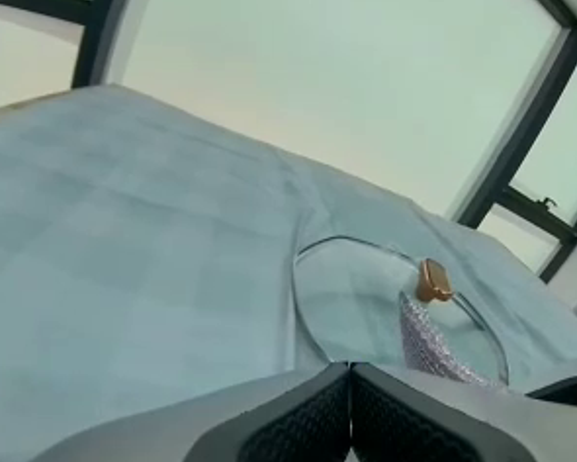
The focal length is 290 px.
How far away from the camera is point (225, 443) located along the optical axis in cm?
6.1

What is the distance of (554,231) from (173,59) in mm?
2047

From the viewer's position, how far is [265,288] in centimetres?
30.2

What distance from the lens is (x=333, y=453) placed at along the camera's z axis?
0.091m

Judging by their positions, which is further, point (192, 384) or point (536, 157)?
point (536, 157)

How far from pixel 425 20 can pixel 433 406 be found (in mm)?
1202

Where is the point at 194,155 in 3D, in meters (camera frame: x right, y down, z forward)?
(-0.169, -0.131, 0.518)

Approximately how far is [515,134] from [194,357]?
4.552ft

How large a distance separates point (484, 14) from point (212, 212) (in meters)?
1.219

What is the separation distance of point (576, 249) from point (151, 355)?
209.4cm

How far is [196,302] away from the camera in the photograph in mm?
255

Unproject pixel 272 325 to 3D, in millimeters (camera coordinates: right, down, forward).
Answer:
(-15, 84, 262)

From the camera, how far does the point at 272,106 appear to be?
3.386ft

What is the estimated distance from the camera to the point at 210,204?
1.310 feet

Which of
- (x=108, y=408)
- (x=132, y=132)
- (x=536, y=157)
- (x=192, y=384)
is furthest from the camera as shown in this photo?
(x=536, y=157)

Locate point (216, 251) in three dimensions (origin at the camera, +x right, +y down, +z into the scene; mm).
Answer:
(-78, 22, 324)

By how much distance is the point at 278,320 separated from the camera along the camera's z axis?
0.271m

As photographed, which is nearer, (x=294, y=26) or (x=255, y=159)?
(x=255, y=159)

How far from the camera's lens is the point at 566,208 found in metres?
1.213

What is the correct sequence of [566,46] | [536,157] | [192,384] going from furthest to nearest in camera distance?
[536,157] → [566,46] → [192,384]

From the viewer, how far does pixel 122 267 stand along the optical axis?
25.5cm

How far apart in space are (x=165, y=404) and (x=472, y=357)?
334mm

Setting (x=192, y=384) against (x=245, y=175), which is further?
(x=245, y=175)
